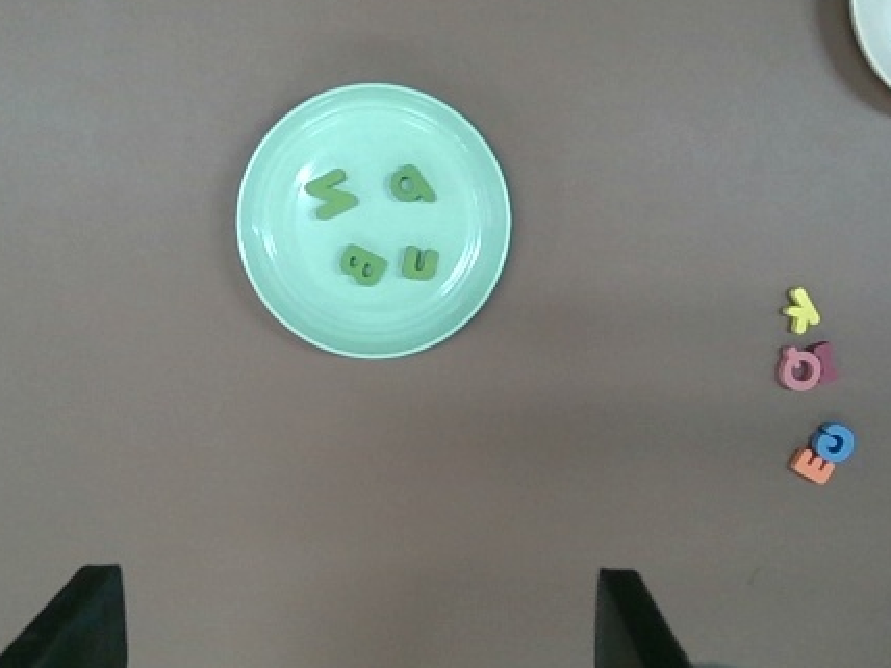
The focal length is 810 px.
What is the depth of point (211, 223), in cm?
60.4
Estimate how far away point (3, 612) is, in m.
0.631
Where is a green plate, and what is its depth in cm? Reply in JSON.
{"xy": [373, 202], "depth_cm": 60.7}
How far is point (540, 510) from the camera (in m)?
0.657
